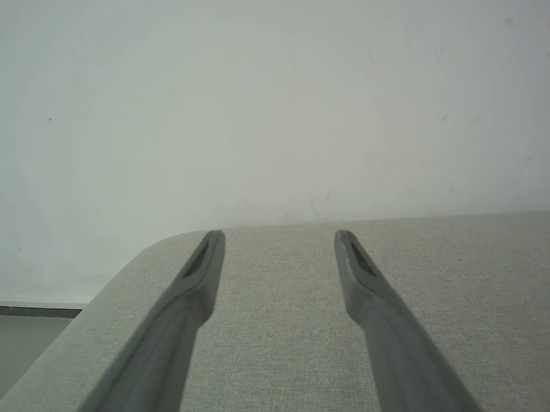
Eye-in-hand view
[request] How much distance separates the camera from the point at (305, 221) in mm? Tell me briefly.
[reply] Its depth is about 625 mm.
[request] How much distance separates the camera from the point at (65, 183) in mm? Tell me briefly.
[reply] Its depth is about 686 mm.
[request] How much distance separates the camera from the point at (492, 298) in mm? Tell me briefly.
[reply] Its depth is about 243 mm.
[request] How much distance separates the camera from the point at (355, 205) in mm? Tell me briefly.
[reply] Its depth is about 581 mm.
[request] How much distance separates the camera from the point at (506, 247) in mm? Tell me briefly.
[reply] Its depth is about 306 mm.
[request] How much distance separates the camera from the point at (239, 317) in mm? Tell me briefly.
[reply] Its depth is about 288 mm.
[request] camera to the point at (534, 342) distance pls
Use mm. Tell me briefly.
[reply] About 197 mm from the camera.
